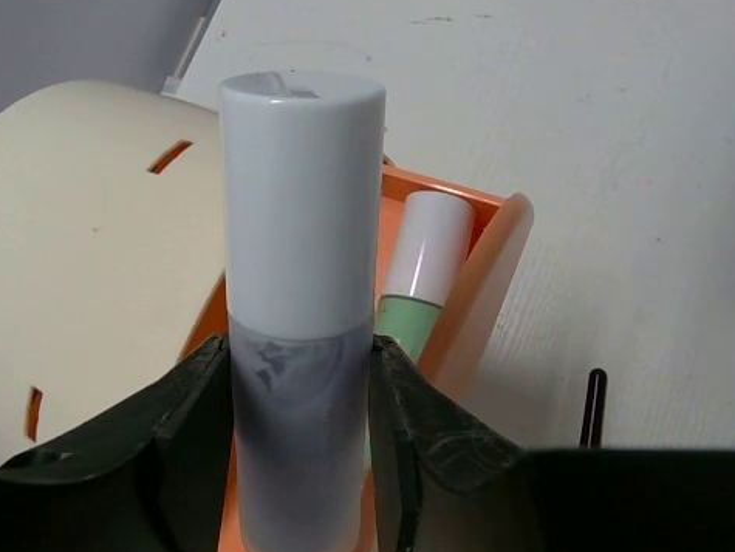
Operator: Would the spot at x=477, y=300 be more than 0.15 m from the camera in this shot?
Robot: Yes.
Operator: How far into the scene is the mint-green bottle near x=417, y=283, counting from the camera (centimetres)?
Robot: 23.7 cm.
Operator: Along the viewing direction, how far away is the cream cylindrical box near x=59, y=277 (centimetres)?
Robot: 22.6 cm.
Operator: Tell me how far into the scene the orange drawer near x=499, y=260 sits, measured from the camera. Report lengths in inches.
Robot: 8.7 in.
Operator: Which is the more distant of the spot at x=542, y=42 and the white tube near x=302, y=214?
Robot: The spot at x=542, y=42.
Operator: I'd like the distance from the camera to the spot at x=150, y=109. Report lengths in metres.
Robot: 0.280 m.
